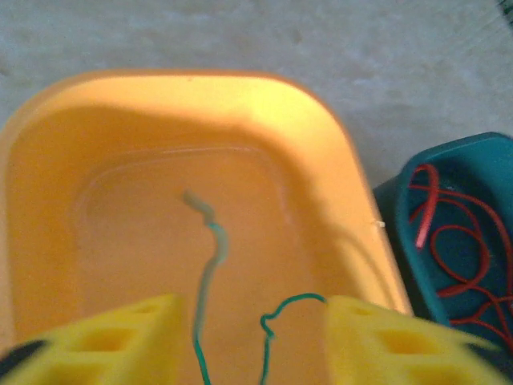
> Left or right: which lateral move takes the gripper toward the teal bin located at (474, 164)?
Right.
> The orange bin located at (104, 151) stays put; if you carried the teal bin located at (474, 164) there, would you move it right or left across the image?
Left.
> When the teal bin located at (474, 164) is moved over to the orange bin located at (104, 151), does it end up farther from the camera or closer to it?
Closer.
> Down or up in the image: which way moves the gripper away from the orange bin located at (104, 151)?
Down.
